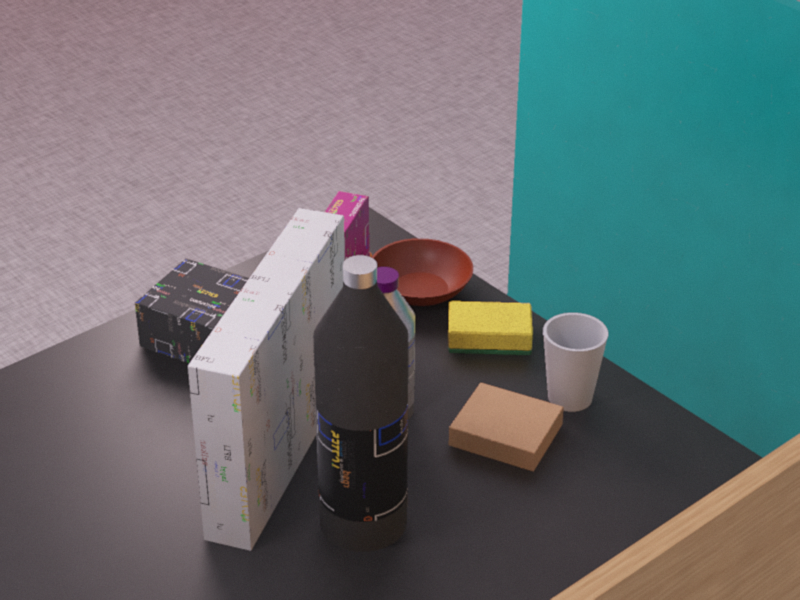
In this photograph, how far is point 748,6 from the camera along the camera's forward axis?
1.816 metres

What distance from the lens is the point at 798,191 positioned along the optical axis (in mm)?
1863

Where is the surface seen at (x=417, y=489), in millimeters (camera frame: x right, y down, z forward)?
(18, 195, 1626)

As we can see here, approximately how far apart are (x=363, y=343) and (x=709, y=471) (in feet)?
1.476

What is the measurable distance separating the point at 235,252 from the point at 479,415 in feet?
5.954

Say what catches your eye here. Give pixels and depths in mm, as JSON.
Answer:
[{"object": "bowl", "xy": [426, 269], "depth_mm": 1944}, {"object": "box", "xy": [263, 380], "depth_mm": 1495}]

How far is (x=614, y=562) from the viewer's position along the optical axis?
115.8 cm

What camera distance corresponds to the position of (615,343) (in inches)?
87.97

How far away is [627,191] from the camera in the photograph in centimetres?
209.4

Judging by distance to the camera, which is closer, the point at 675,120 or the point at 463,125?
the point at 675,120

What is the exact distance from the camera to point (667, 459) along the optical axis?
65.58 inches

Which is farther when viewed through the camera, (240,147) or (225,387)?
(240,147)

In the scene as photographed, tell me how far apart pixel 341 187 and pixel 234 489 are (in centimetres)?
218.8

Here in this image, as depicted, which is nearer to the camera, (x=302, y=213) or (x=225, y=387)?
(x=225, y=387)

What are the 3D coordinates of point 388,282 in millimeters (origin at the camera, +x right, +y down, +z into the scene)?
(-12, -18, 1620)

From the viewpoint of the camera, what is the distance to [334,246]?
1636 mm

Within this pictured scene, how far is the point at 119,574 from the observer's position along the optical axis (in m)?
1.525

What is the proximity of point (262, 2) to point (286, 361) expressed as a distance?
10.084ft
